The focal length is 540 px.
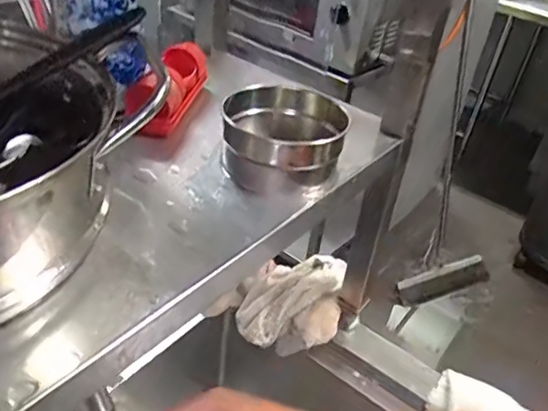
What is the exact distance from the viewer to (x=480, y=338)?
2.074 m

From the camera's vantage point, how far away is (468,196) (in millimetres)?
2484

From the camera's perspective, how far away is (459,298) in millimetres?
2117

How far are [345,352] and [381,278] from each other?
54.15 inches

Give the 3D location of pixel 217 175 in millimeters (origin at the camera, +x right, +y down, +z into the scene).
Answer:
(-48, -25, 459)

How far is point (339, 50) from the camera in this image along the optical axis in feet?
4.703

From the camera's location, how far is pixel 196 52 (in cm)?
55.6

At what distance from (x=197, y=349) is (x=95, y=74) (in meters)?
0.551

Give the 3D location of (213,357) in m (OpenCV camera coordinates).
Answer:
(-0.094, 0.236, 0.836)

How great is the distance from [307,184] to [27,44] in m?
0.249

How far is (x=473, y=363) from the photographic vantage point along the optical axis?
2119 millimetres

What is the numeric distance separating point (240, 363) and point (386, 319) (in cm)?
136.0

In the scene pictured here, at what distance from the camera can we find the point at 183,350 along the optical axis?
0.828 metres

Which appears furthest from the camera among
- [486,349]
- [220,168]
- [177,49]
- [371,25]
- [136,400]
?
[486,349]

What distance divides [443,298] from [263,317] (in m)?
1.518

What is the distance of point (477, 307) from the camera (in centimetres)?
212.6

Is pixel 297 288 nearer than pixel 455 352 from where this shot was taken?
Yes

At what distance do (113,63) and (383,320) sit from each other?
178.7 centimetres

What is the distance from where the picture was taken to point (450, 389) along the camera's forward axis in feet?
2.173

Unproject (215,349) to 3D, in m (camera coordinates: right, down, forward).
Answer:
(-0.090, 0.223, 0.833)

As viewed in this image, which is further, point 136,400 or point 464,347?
point 464,347

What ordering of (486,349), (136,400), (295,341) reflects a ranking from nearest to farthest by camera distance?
(295,341) < (136,400) < (486,349)
